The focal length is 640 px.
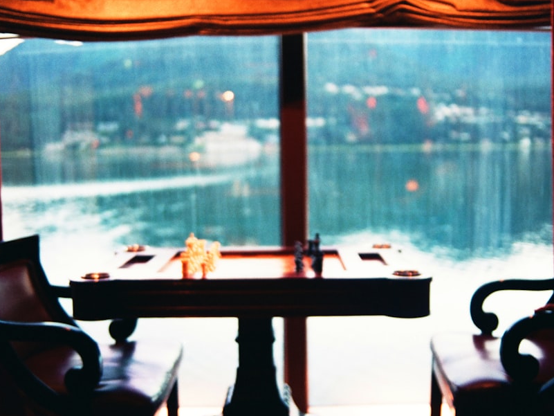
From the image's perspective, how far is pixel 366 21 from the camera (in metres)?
3.14

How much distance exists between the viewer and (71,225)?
11.6 feet

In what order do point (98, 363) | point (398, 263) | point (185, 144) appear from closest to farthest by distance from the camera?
point (98, 363) → point (398, 263) → point (185, 144)

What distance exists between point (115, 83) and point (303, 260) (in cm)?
150

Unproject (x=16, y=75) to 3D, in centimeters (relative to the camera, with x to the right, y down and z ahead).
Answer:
(-140, -71, 342)

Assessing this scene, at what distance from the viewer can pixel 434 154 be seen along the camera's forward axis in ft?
11.7

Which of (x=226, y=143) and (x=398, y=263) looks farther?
(x=226, y=143)

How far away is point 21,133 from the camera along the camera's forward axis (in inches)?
136

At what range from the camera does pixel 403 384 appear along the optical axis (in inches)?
143

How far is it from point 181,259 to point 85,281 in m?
0.37

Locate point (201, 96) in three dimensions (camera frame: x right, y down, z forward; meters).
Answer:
(-0.41, -0.61, 3.50)

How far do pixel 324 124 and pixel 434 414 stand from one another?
1.57 m

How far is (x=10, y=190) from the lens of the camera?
345cm

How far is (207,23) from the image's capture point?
3.11m

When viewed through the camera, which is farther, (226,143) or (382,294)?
(226,143)

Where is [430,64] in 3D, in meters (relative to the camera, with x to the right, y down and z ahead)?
(0.83, -0.78, 3.51)

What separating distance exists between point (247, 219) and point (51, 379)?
58.0 inches

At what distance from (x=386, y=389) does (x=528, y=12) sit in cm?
211

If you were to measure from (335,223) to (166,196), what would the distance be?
94 centimetres

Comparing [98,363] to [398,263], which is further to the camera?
[398,263]

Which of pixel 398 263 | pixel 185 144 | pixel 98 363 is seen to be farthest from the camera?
pixel 185 144

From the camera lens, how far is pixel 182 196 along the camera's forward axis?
354 centimetres

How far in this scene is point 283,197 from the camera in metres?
3.44
